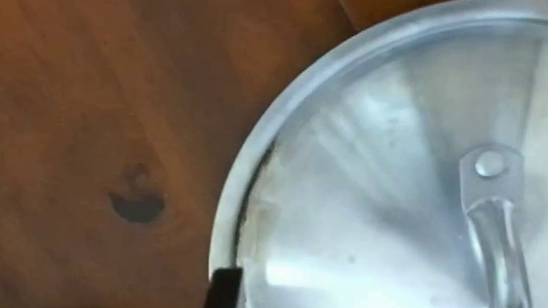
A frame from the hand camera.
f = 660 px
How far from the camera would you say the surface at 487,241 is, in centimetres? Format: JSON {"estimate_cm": 19.7}
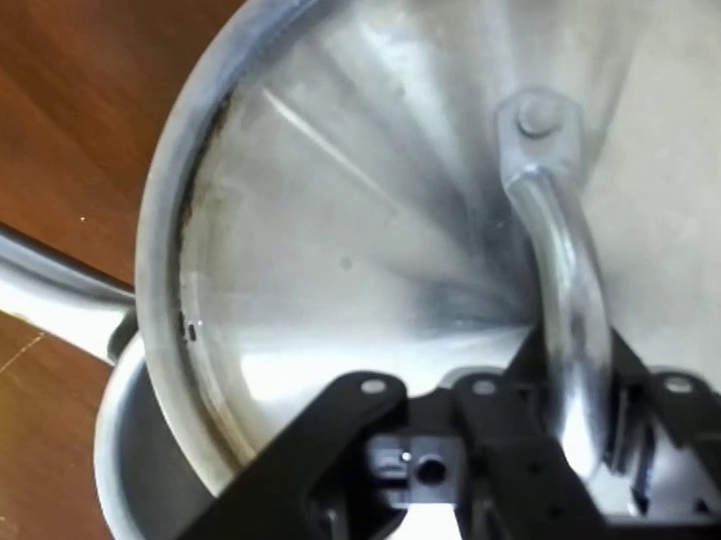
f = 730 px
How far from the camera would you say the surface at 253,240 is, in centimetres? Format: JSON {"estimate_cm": 17.7}
